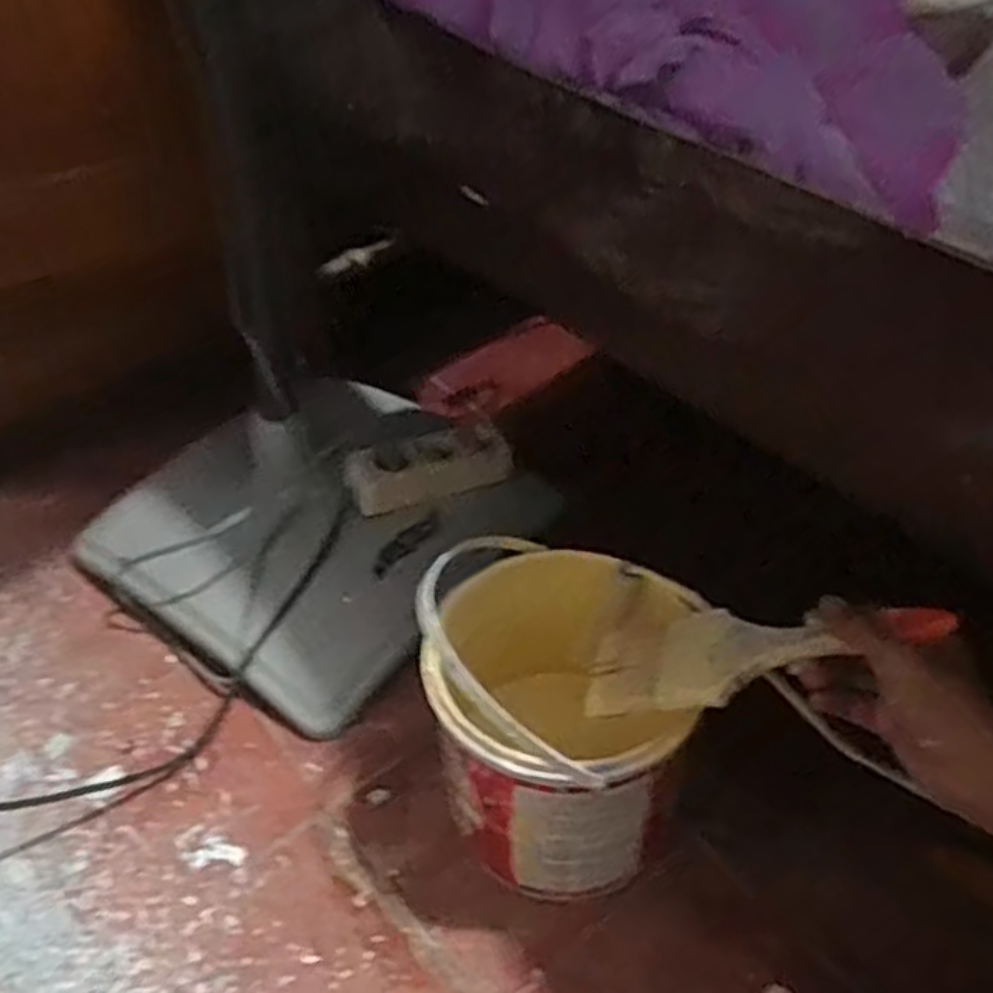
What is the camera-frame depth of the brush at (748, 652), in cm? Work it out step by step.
Edges: (594, 661), (953, 633)
Actual size parallel to the image plane ≈ 21.0 cm
Size in pixels = √((953 − 594)² + (661 − 633)²) = 360 px
Focal length ≈ 930 px
Distance = focal length × actual size / size in pixels = 930 × 21.0 / 360 = 54.2 cm
